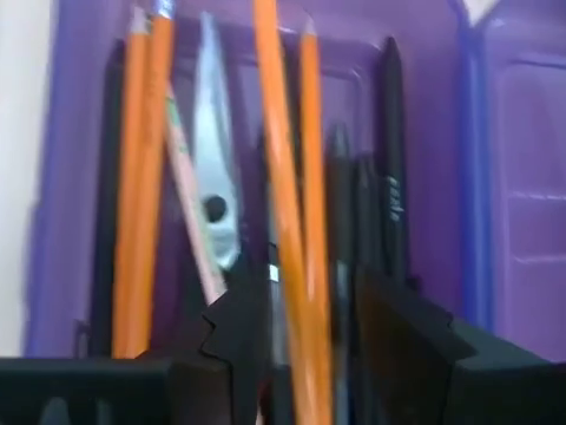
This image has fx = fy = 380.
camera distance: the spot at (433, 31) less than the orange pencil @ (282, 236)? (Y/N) N
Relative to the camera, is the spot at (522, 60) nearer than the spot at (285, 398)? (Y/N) N
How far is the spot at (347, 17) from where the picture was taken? 16.1 centimeters from the camera.
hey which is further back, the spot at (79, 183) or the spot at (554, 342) The spot at (554, 342) is the more distant one.
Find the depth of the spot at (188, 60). 15.2 centimeters or so.
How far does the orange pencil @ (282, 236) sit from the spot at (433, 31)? It comes to 10.1 centimeters.
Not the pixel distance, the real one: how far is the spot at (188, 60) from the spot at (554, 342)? Around 19.9 centimeters.
